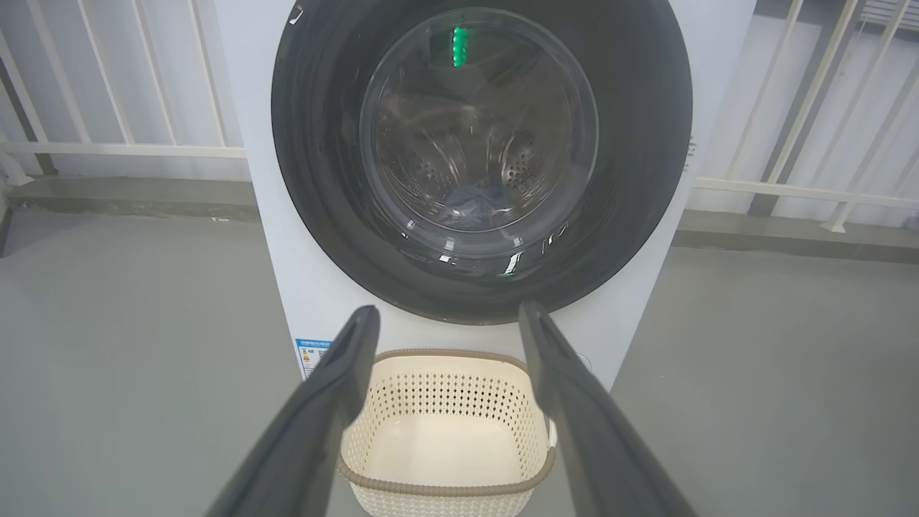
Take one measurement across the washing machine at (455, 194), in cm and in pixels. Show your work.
True span ≈ 57.1 cm
Opposite edges: (255, 194), (688, 194)
Span in the image = 688 − 255 = 433 px
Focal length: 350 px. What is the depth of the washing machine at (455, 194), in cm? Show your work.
Depth = focal length × true span ÷ span in the image = 350 × 57.1 ÷ 433 = 46.2 cm
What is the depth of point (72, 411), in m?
0.567
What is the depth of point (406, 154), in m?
0.472
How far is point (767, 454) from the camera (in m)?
0.552
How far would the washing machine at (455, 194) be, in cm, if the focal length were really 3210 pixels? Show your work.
Depth = focal length × true span ÷ span in the image = 3210 × 57.1 ÷ 433 = 423.3 cm
